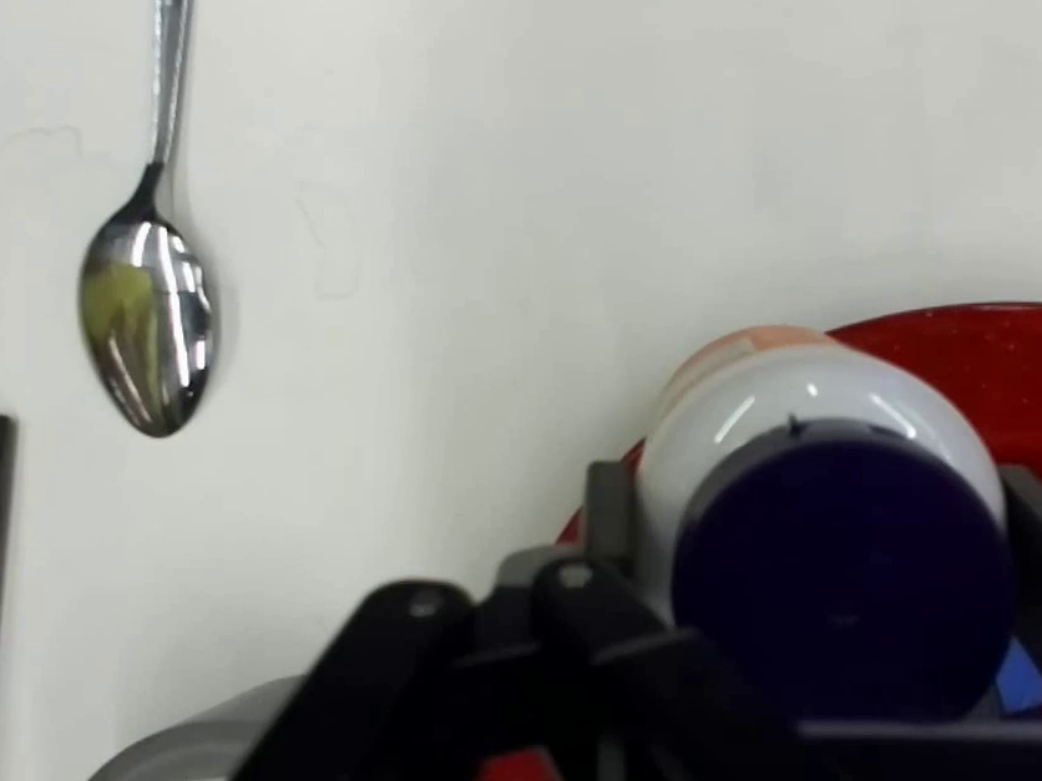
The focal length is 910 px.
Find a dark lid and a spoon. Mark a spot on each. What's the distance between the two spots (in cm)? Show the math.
Dark lid: pixel (839, 579), depth ≈ 14.0 cm
Spoon: pixel (147, 318), depth ≈ 27.5 cm
Difference in the image plane ≈ 18.8 cm
Depth difference = 27.5 − 14.0 = 13.5 cm
Distance = √(difference in the image plane² + depth difference²) = √(18.8² + 13.5²) = 23.1 cm
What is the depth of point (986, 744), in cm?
9.4
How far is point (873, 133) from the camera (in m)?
0.26
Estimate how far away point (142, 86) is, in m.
0.29
